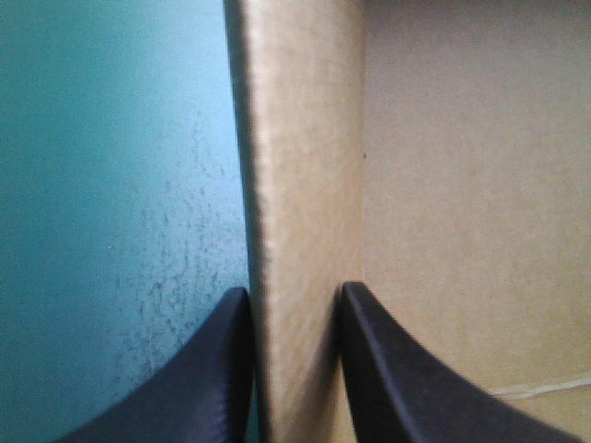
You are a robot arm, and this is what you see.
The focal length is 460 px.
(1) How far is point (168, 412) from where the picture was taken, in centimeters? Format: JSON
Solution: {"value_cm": 6.6}
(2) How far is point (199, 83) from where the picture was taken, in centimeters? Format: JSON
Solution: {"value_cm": 42.5}
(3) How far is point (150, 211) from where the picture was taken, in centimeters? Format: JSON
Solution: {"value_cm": 35.7}
